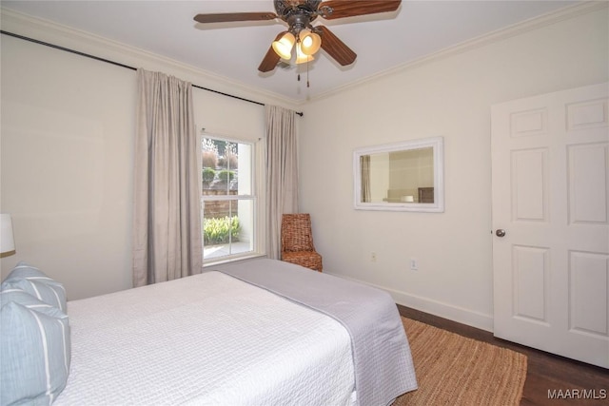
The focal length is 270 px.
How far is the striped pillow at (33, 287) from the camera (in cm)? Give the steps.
Edge pixels: (0, 286), (67, 310)
Physical span ≈ 32.6 cm
Span in the image = √((67 − 0)² + (310 − 286)²) = 71 px
Distance from the camera = focal length × physical span / span in the image = 270 × 32.6 / 71 = 124.0 cm
